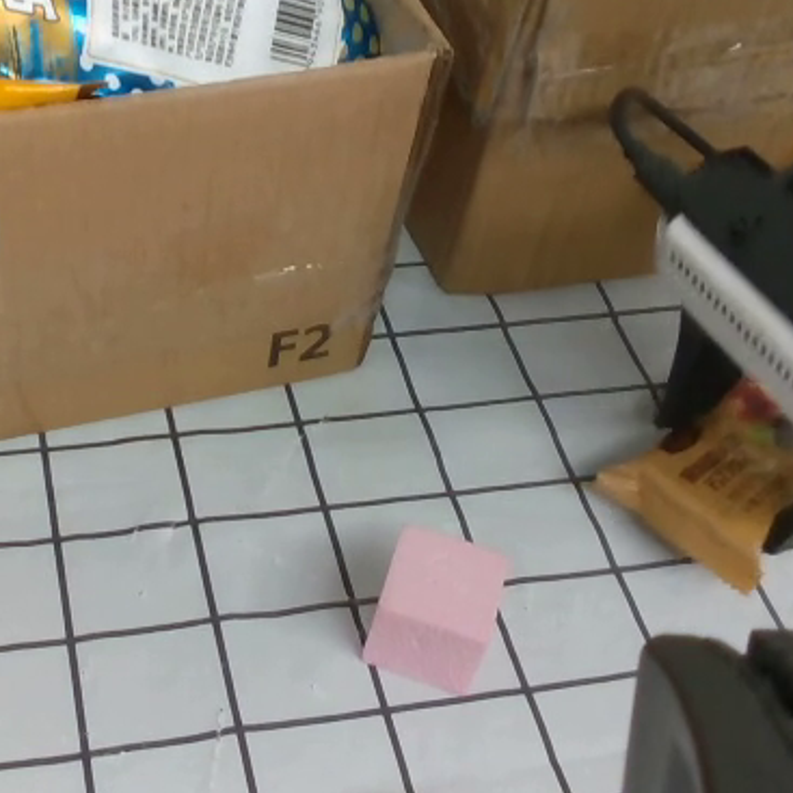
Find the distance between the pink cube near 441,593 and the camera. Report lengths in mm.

I'd estimate 400 millimeters.

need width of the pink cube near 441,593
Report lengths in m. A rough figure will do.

Around 0.03 meters, I'd say.

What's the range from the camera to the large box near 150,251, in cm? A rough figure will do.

It's about 41 centimeters away.

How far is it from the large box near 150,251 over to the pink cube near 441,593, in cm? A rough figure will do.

About 14 centimeters, straight-line.

